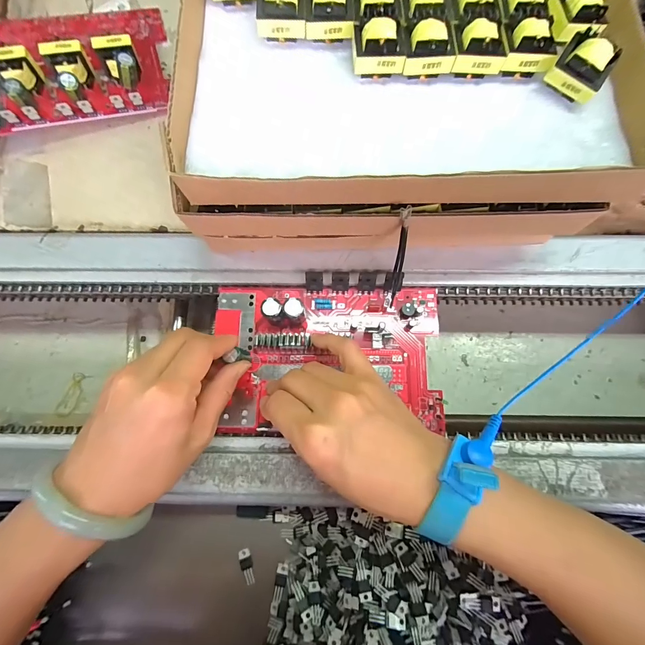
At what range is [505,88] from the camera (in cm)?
25.2

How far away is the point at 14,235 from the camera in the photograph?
12.74 inches

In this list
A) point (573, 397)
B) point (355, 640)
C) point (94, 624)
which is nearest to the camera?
point (355, 640)

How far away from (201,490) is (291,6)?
1.171 ft

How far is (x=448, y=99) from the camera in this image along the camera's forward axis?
0.827 feet

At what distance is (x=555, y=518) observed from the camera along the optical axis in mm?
209

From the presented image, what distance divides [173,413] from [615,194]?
313 millimetres

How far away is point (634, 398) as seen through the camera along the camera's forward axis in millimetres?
386

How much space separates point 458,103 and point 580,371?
0.331 m

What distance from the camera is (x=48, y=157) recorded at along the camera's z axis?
1.120 feet

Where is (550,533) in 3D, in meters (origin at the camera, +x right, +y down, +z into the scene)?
(0.135, 0.124, 0.202)

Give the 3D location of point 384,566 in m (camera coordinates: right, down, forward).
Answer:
(0.050, 0.197, 0.277)

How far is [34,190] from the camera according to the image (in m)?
0.335

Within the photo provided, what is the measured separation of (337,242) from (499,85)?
16.7 centimetres

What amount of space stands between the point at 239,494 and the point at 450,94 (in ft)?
1.121

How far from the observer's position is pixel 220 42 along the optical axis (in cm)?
25.4

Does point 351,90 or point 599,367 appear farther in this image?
point 599,367

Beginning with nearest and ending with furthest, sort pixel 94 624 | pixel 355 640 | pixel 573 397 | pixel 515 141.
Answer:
pixel 515 141 < pixel 355 640 < pixel 94 624 < pixel 573 397

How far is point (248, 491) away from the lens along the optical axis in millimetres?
267

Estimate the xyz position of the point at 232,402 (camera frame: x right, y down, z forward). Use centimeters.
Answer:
(-7.9, 7.0, 29.8)

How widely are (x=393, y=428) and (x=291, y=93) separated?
24.9cm

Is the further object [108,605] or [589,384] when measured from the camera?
[589,384]

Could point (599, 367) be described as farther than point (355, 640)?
Yes
